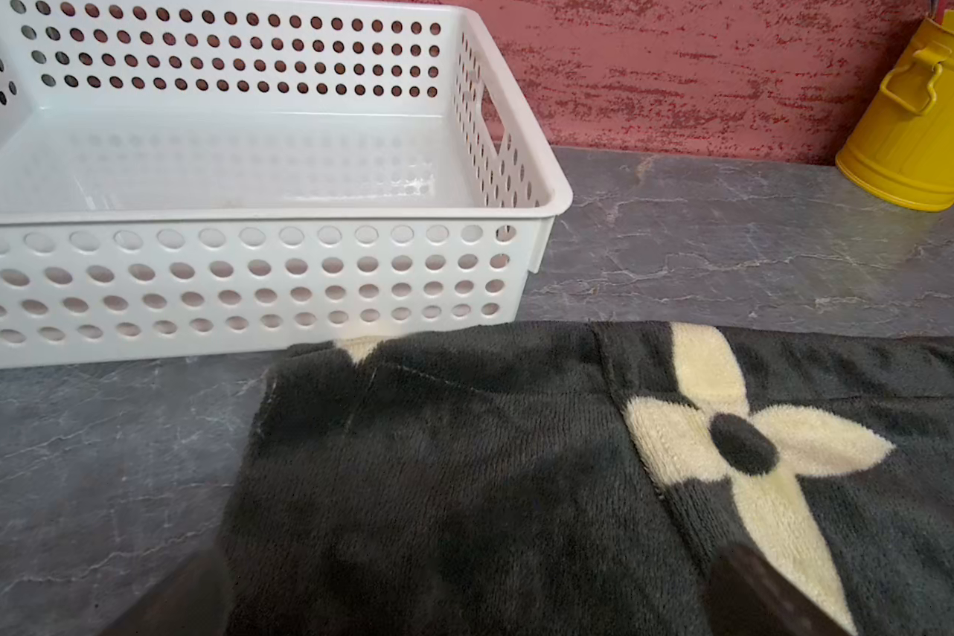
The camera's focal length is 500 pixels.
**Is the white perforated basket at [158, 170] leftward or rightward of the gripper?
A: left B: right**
A

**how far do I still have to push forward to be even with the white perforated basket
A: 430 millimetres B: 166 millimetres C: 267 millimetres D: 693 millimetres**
C

